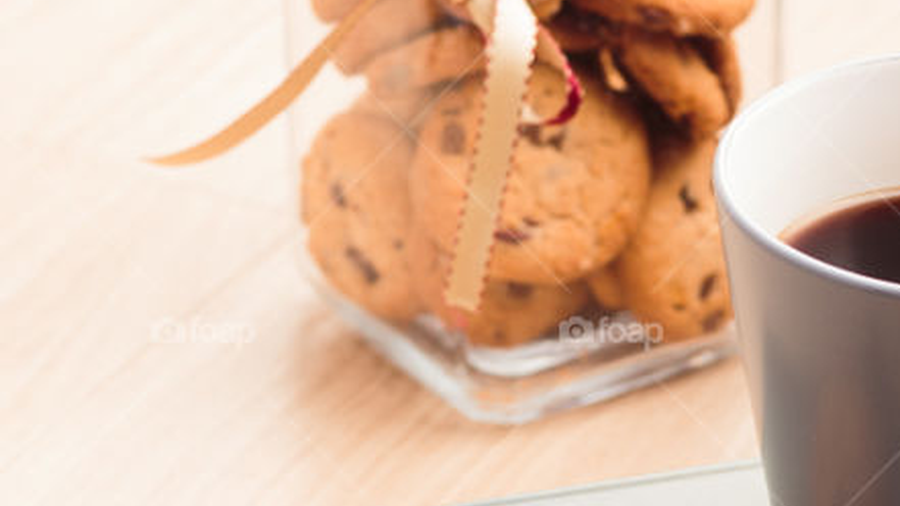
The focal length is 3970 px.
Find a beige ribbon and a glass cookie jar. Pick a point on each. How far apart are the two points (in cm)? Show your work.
Beige ribbon: at (496, 107), depth ≈ 83.8 cm
Glass cookie jar: at (584, 143), depth ≈ 85.9 cm
Gap across the image ≈ 1.7 cm
Depth gap = 85.9 - 83.8 = 2.1 cm
Straight-line distance = √(gap across the image² + depth gap²) = √(1.7² + 2.1²) = 2.7 cm
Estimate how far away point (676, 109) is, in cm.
86.8
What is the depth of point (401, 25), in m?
0.868
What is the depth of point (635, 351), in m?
0.892
